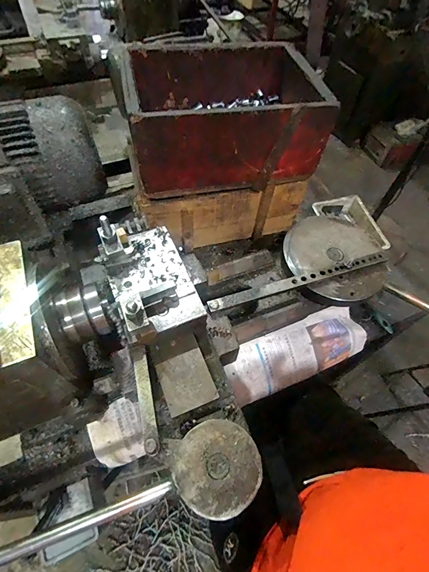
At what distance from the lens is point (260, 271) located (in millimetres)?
586

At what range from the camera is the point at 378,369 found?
55.24 inches

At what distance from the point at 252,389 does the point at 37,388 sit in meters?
0.357

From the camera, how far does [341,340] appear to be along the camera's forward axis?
62.2 cm

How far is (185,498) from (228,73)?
751mm

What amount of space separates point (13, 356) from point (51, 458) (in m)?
0.319

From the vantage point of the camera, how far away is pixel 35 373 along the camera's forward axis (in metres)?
0.332

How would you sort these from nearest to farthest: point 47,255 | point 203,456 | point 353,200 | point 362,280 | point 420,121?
point 203,456
point 362,280
point 47,255
point 353,200
point 420,121

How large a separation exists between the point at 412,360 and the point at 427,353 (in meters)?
0.063

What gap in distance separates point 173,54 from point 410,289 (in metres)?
1.649

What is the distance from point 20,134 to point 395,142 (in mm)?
2379

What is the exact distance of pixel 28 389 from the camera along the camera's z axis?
0.354 meters

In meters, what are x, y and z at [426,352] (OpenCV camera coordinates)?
(0.905, 0.283, 1.337)

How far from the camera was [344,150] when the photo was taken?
7.351 ft

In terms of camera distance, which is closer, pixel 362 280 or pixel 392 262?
pixel 362 280

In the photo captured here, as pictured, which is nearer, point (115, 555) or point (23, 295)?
point (23, 295)

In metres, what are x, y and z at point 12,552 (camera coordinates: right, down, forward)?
(-0.216, 0.285, 0.335)

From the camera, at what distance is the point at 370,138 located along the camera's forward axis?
2179 millimetres

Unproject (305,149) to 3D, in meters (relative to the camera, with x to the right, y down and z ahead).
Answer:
(0.170, -0.254, 0.584)

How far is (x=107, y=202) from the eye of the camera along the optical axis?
2.750 feet

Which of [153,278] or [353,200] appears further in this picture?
[353,200]

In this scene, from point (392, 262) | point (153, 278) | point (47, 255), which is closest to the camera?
point (153, 278)

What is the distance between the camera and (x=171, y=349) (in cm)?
45.2
